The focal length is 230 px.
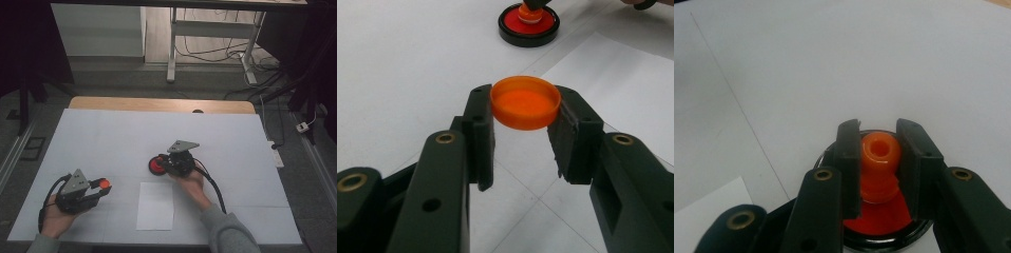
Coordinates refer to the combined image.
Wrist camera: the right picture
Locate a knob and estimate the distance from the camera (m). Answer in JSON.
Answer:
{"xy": [877, 158], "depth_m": 0.090}

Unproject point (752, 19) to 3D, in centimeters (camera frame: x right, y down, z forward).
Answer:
(-10.9, -13.0, 28.5)

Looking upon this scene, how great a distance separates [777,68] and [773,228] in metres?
0.178

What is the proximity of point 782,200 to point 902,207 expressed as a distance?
0.233ft

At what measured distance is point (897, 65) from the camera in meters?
0.200

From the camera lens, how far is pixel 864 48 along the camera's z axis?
0.730ft

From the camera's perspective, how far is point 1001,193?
119 millimetres

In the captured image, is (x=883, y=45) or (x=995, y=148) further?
(x=883, y=45)

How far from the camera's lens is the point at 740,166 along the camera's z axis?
15.0cm

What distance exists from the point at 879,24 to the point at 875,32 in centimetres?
1.6

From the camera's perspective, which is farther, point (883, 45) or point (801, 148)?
point (883, 45)

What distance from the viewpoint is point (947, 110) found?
0.528 ft

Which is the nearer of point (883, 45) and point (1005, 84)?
point (1005, 84)

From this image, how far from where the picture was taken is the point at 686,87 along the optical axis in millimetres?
211

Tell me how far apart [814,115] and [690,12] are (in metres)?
0.268

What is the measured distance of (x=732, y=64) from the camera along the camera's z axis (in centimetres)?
22.7

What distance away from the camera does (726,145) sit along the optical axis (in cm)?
16.4

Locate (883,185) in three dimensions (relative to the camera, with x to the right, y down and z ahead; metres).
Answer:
(0.017, 0.024, 0.093)
